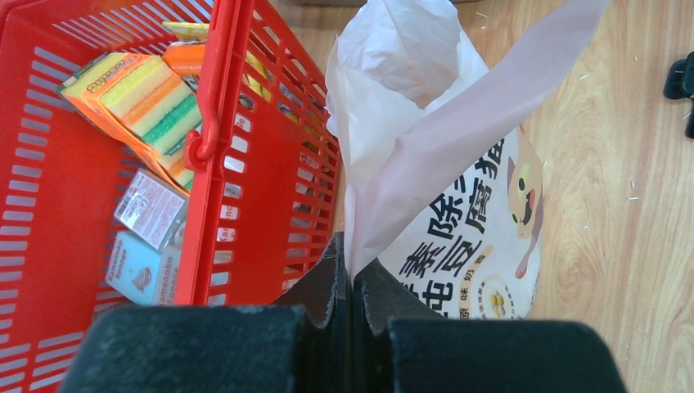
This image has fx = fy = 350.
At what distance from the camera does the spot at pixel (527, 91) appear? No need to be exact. 11cm.
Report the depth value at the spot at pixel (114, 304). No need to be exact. 40cm.
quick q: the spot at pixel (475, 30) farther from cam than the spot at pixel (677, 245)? Yes.
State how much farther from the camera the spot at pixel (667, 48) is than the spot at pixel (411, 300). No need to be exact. 23cm.
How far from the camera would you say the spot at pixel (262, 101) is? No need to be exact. 26cm.
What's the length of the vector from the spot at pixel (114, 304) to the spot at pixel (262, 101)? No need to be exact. 32cm.
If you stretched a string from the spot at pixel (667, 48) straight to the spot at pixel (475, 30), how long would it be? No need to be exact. 17cm.
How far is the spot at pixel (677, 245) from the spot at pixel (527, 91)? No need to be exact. 30cm.
